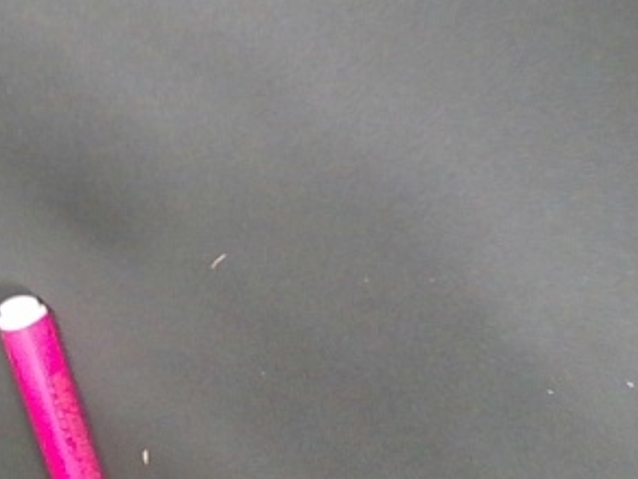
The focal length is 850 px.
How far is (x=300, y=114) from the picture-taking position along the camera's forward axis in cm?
24.6

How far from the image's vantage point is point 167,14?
23.4cm

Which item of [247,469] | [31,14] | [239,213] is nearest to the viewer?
[31,14]

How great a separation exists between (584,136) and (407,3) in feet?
0.213

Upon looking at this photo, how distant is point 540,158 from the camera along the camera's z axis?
0.838ft

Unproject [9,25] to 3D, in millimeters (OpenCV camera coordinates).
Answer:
(-87, -61, 231)

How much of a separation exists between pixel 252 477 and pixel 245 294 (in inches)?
2.55

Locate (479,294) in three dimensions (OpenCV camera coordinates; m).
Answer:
(0.048, 0.017, 0.266)

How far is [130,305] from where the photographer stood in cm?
25.8

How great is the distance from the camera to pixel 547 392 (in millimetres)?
278

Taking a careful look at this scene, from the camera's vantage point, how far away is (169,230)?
0.828 feet

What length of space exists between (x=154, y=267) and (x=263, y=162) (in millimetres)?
46

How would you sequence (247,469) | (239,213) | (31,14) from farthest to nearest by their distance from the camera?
1. (247,469)
2. (239,213)
3. (31,14)

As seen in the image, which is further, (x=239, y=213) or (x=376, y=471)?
(x=376, y=471)

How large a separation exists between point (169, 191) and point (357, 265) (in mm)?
61

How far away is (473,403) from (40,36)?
6.85 inches

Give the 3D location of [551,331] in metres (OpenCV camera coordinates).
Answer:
(0.071, 0.028, 0.272)

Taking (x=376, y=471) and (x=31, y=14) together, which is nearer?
(x=31, y=14)

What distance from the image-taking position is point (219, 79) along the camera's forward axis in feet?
0.790

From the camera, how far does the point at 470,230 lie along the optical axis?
10.24 inches

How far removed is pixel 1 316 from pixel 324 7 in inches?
5.26

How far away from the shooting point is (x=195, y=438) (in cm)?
27.3
